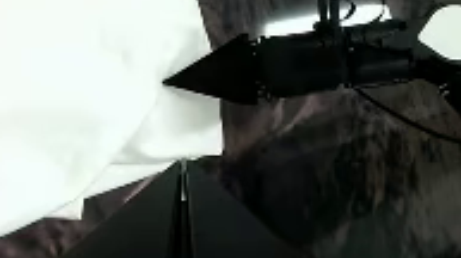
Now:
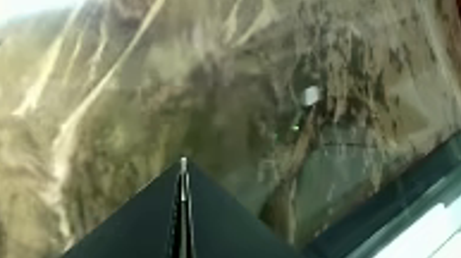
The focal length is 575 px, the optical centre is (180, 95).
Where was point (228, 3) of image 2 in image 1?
hidden
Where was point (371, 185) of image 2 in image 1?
out of view
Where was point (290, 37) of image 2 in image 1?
[332, 125]
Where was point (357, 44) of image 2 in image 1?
[393, 136]
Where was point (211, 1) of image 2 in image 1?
hidden
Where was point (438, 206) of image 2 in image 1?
out of view
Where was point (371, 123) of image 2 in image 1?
[407, 211]
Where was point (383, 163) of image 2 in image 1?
[420, 252]
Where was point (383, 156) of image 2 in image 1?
[420, 245]
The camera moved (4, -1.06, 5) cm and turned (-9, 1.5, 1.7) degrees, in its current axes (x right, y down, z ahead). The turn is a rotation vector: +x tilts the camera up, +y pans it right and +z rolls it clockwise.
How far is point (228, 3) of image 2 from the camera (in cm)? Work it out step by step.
Match in image 1: hidden, so can't triangulate
Estimated depth ≈ 59.0 cm
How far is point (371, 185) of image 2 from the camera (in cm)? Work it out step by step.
Match in image 1: out of view, so can't triangulate
Estimated depth ≈ 71.5 cm
